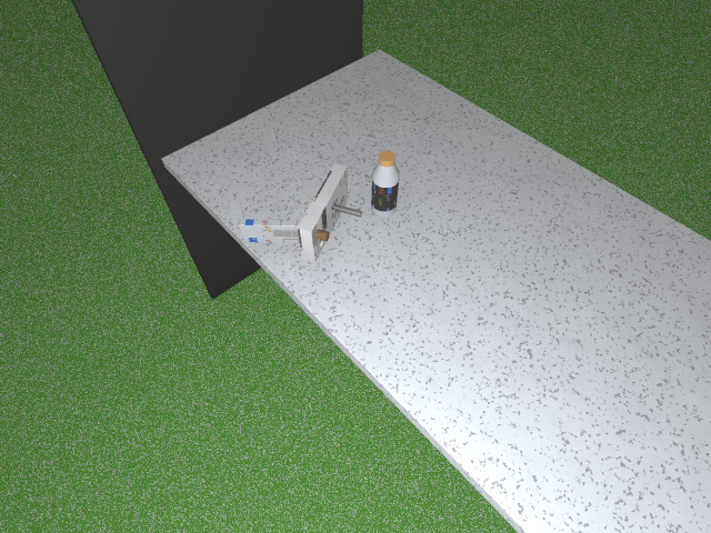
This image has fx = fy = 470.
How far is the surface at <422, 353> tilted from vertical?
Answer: 90°
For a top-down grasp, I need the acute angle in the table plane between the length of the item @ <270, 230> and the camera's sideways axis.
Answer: 2°
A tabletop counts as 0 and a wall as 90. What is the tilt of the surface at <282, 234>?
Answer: 90°
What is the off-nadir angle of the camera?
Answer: 36°
